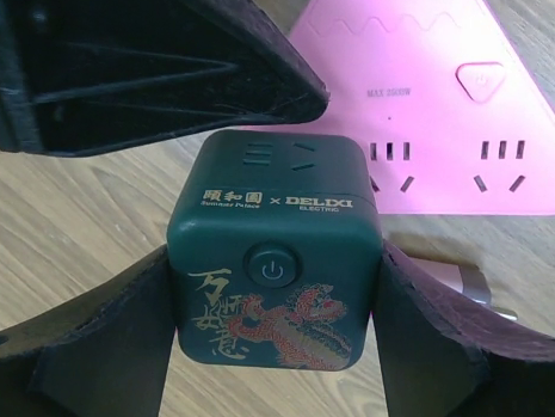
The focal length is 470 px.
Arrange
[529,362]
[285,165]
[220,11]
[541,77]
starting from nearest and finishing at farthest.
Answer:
1. [529,362]
2. [220,11]
3. [285,165]
4. [541,77]

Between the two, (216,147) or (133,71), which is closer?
(133,71)

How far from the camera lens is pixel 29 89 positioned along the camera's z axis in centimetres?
9.8

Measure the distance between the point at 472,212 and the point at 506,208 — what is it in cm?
1.3

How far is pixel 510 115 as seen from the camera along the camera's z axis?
0.16m

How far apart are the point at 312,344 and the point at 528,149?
107mm

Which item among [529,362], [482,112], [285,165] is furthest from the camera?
[482,112]

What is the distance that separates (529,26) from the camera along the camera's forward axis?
18.6cm

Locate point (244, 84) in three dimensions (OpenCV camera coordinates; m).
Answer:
(-0.009, -0.032, 0.122)

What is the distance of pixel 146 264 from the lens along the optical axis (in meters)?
0.12

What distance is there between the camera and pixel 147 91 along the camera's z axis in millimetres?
120

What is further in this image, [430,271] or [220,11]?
[430,271]

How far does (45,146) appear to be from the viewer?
11.6 centimetres

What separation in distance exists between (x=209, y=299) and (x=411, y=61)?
10.6 cm

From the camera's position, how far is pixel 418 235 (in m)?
0.23

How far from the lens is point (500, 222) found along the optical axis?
0.21 meters

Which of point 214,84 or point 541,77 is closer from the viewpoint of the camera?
point 214,84

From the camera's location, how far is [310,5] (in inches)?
6.39

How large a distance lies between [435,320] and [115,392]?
0.06 m

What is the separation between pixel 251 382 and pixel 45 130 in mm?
204

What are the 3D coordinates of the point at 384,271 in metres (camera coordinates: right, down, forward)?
(0.028, 0.016, 0.122)

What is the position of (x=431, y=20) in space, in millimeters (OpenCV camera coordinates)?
(52, -63, 155)

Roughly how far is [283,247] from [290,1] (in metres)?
0.13
